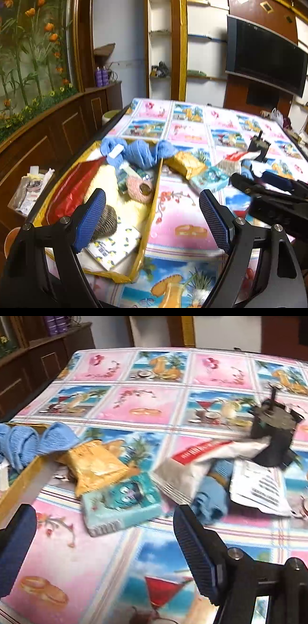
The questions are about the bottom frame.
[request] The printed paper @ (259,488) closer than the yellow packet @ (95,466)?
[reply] Yes
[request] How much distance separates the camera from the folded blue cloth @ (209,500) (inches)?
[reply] 7.8 in
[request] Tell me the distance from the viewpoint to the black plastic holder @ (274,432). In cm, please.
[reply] 22.4 cm
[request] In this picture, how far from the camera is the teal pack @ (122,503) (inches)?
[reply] 8.6 in
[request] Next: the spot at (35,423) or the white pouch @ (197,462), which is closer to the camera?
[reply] The white pouch @ (197,462)
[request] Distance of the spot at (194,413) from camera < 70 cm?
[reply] Yes
